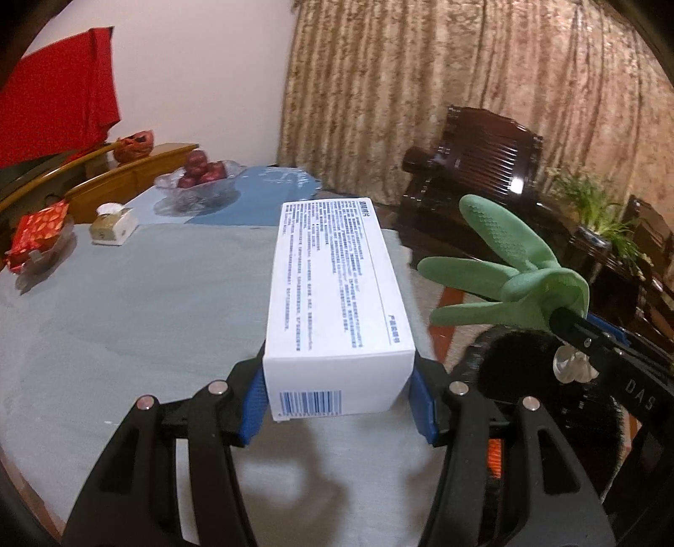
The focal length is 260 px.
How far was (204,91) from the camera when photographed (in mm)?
1359

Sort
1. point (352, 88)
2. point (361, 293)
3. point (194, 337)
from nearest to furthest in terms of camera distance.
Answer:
point (361, 293) → point (194, 337) → point (352, 88)

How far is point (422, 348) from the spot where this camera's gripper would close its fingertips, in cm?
19.4

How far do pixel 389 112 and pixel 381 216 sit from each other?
88.7 cm

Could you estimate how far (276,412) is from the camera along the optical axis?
0.302 feet

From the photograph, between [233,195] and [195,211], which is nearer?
[195,211]

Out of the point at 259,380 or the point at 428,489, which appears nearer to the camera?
the point at 259,380

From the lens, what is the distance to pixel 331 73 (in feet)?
5.77

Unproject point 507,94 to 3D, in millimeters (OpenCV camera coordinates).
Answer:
(1185, -1287, 1192)

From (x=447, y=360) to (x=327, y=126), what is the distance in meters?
2.07

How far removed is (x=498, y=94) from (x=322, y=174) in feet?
5.60

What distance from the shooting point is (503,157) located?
1344 millimetres

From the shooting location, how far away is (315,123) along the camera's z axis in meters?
2.08

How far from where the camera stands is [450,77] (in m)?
1.35

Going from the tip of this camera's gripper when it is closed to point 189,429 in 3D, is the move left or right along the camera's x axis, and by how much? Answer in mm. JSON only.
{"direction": "left", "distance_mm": 40}

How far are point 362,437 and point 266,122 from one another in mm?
2540

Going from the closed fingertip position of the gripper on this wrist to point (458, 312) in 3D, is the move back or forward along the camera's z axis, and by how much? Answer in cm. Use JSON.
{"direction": "forward", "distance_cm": 4.0}

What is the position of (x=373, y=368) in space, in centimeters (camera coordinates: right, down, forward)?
(1.2, 3.3, 8.9)

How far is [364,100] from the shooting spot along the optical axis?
179.4 cm

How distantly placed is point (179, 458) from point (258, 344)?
0.556 ft

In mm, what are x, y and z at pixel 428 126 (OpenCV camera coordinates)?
(681, -1149, 1659)

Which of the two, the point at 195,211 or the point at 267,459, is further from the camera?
the point at 195,211

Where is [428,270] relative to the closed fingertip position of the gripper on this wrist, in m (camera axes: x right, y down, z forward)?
(0.059, -0.039, 0.036)

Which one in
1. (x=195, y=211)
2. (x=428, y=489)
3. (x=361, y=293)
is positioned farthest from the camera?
(x=195, y=211)

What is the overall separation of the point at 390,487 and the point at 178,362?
0.27 meters

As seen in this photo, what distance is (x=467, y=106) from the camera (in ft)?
4.58

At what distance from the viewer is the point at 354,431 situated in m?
0.22
